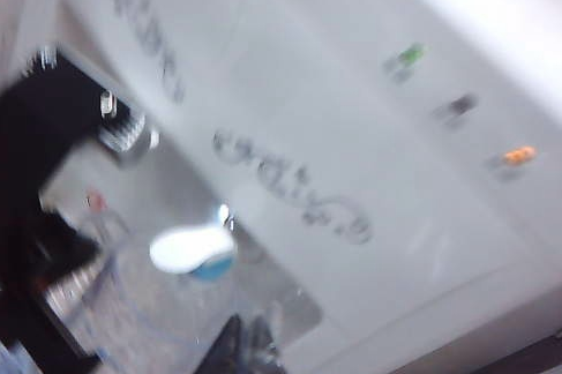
Measured at the fingertips, my distance to the white vertical switch at column 194, row 247 is 16.2 centimeters.
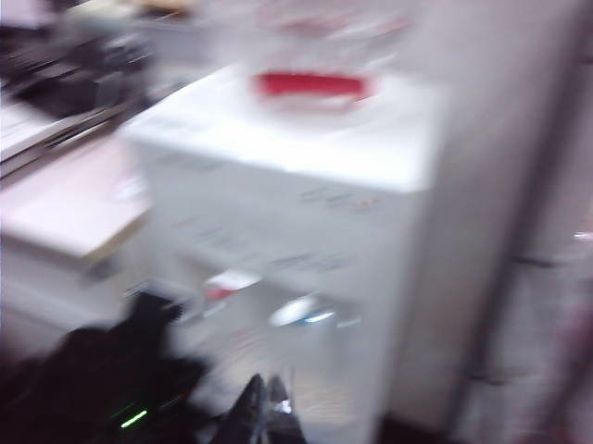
Measured at the fingertips, my distance to the dispenser at column 307, row 148 is 31.6 centimeters.
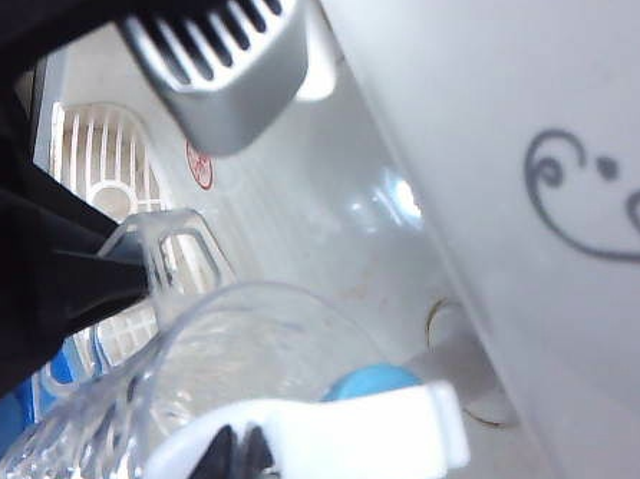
Measured at the fingertips, my distance to the white vertical switch at column 329, row 443 is 1.4 centimeters.
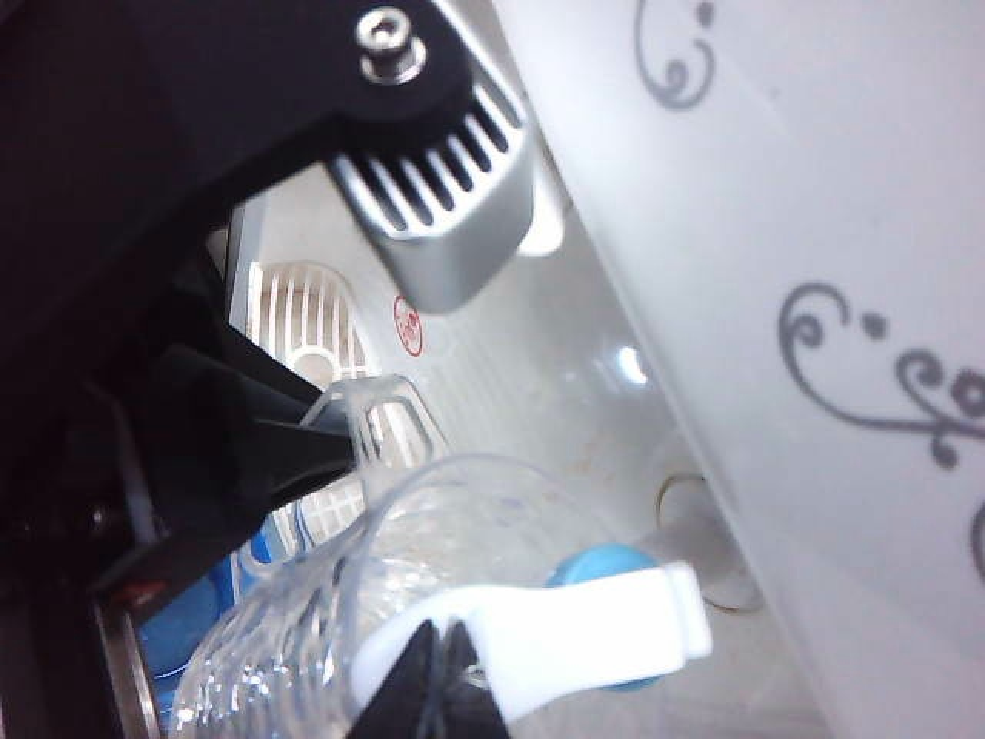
Measured at the fingertips, my distance to the vertical switch at column 577, row 631 is 2.0 centimeters.
